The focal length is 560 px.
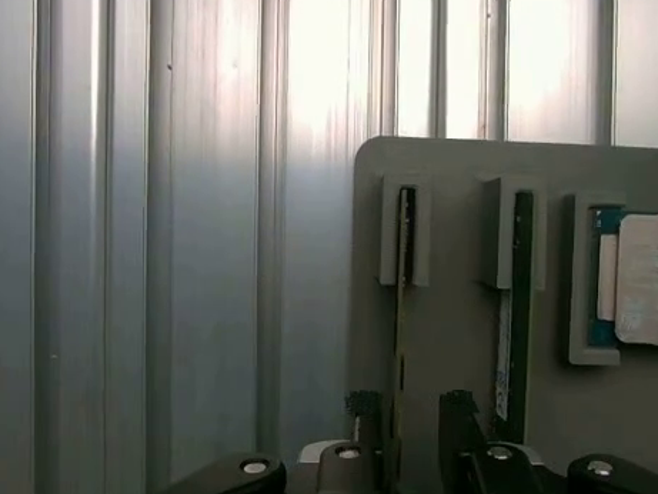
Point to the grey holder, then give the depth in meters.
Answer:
[630,444], 0.191 meters

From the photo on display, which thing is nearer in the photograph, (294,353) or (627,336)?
(627,336)

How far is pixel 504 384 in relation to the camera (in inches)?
7.09

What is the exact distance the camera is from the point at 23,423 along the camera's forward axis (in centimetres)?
20.8

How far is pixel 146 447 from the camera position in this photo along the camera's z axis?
207 mm

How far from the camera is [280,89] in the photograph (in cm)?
20.4

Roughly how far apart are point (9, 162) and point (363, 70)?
0.130 metres

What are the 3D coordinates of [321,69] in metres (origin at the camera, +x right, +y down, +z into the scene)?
(-0.002, -0.064, 0.201)

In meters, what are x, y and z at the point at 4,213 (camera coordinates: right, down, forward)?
(-0.114, -0.012, 0.206)

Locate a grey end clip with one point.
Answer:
(390,237)

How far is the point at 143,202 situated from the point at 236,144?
3.9 centimetres

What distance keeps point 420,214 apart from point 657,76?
4.26 inches

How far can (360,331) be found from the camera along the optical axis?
0.198m

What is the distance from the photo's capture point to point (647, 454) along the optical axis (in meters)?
0.191

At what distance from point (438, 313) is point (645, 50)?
4.82 inches

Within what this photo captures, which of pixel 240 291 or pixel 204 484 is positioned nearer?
pixel 204 484

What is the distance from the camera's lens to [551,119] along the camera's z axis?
0.645 feet

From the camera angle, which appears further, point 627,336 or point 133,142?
point 133,142

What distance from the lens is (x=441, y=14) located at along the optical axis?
200 mm
